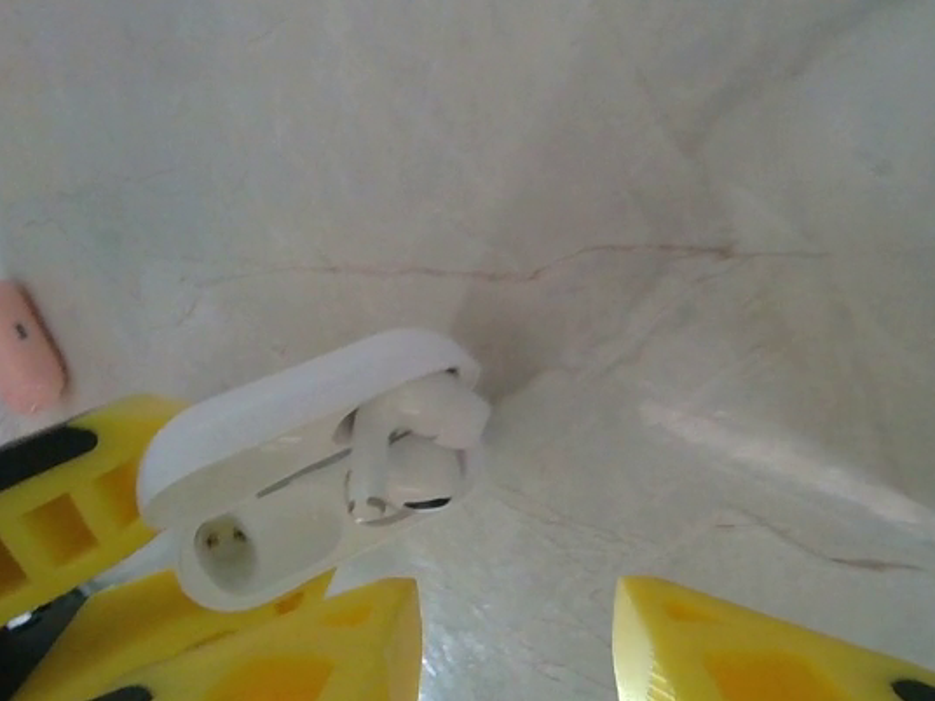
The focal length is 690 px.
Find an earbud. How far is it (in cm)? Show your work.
Location: (398, 469)
Endpoints: (350, 458), (482, 429)
Span in pixels = √((482 - 350)² + (458 - 429)²) = 135 px
Actual span ≈ 2.4 cm
Depth = focal length × actual span / span in pixels = 690 × 2.4 / 135 = 12.3 cm
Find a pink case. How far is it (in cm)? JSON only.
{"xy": [7, 333], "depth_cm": 29.8}
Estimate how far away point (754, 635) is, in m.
0.072
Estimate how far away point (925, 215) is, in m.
0.086
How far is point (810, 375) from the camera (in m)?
0.102
